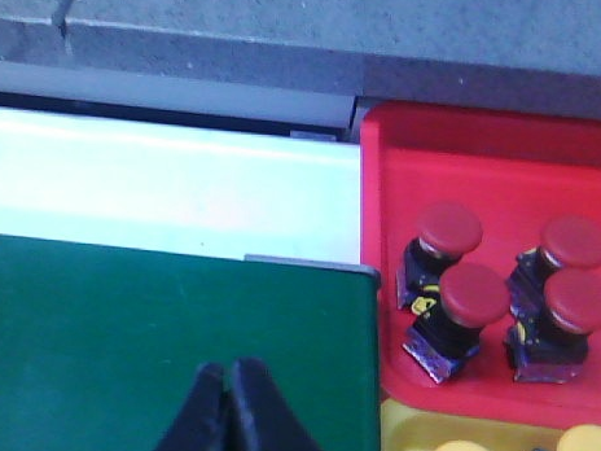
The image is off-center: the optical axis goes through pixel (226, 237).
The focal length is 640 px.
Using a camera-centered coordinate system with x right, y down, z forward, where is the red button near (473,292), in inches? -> (5.2, 1.2, 13.6)
